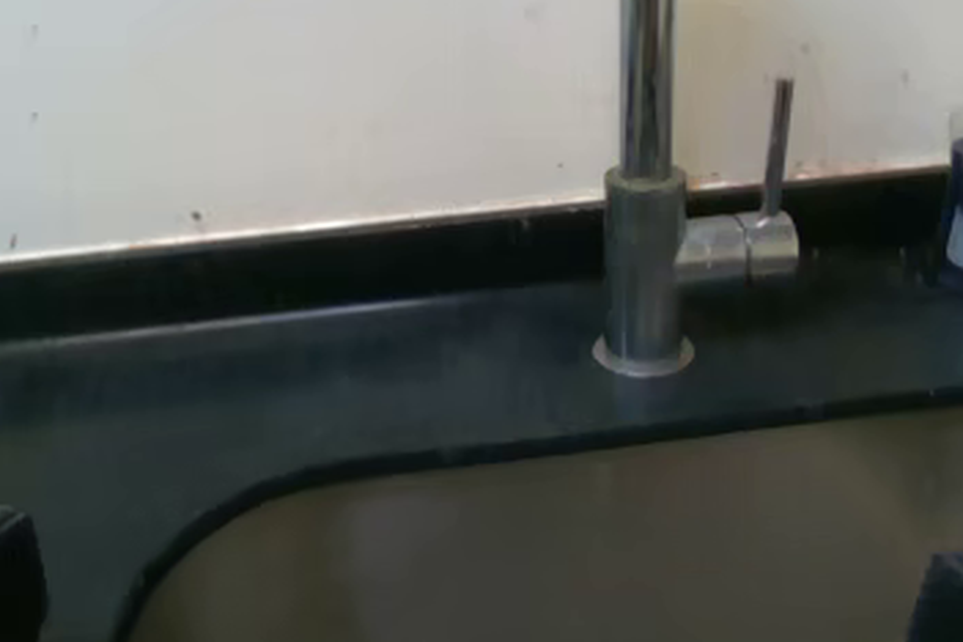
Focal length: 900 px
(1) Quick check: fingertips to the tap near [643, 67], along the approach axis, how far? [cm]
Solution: 36.6
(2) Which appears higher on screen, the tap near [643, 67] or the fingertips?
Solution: the tap near [643, 67]
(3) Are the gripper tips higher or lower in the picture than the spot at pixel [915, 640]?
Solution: higher
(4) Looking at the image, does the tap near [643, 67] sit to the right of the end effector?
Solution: yep
